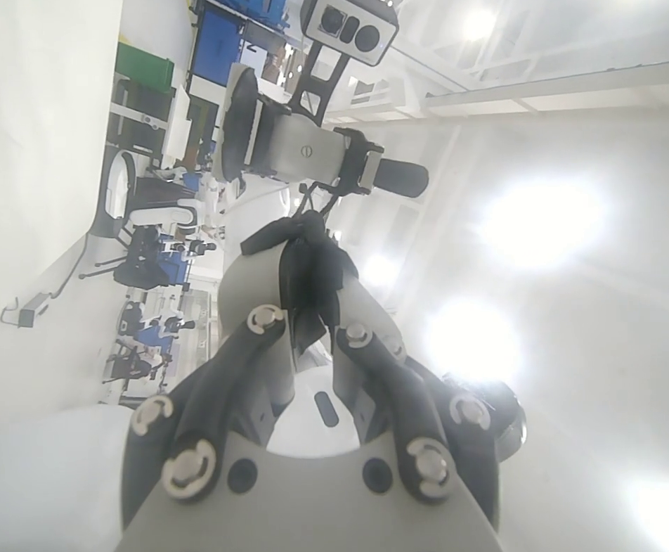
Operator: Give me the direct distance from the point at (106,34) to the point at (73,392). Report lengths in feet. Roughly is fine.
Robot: roughly 15 ft
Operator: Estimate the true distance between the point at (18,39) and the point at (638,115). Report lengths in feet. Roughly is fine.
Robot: roughly 24 ft
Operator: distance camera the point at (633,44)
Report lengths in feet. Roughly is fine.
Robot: roughly 16 ft
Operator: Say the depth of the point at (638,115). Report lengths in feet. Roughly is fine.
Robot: roughly 16 ft
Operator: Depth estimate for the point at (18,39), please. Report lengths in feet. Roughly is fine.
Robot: roughly 1 ft
